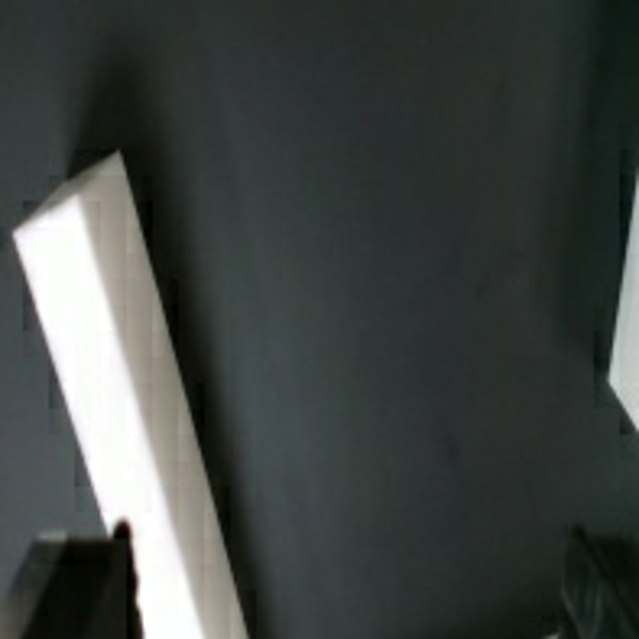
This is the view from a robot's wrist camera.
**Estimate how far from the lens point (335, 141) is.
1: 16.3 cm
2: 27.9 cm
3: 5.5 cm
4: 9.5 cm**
1: 16.3 cm

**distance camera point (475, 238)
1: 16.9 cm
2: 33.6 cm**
1: 16.9 cm

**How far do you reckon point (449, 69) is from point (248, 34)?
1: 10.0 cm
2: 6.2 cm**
2: 6.2 cm

